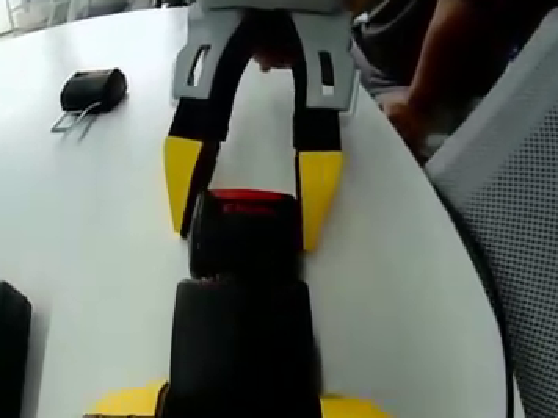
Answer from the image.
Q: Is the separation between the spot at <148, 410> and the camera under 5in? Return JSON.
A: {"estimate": true}
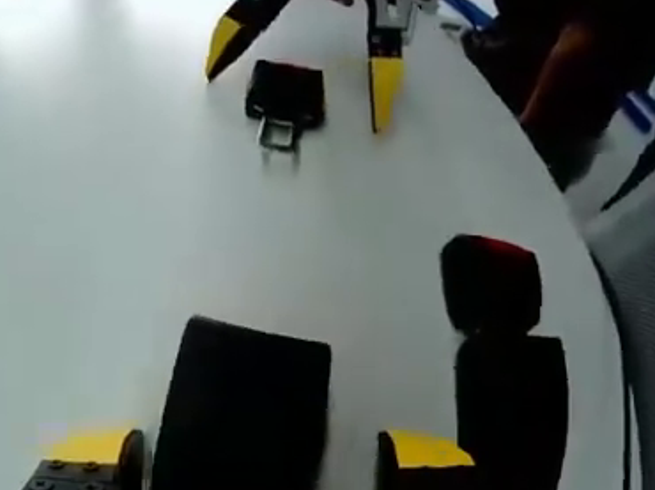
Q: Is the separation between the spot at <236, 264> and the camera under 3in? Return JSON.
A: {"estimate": false}
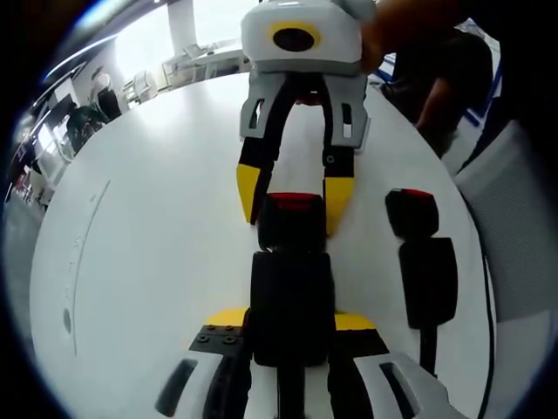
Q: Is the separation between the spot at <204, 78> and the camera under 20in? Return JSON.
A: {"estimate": false}
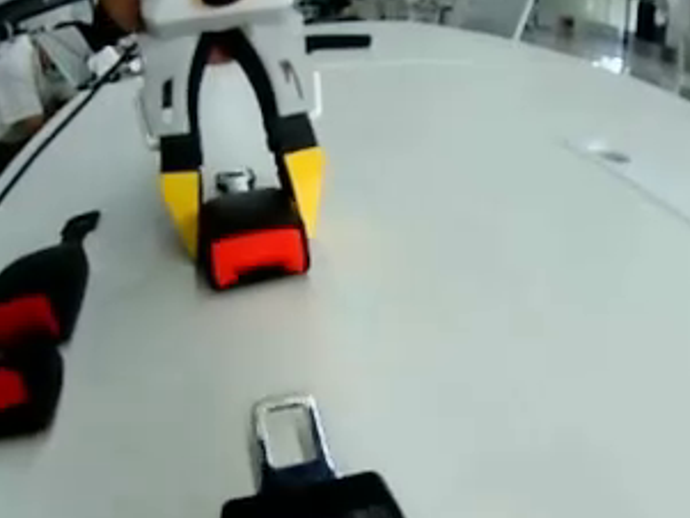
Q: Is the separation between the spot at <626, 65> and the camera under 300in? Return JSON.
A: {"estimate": true}
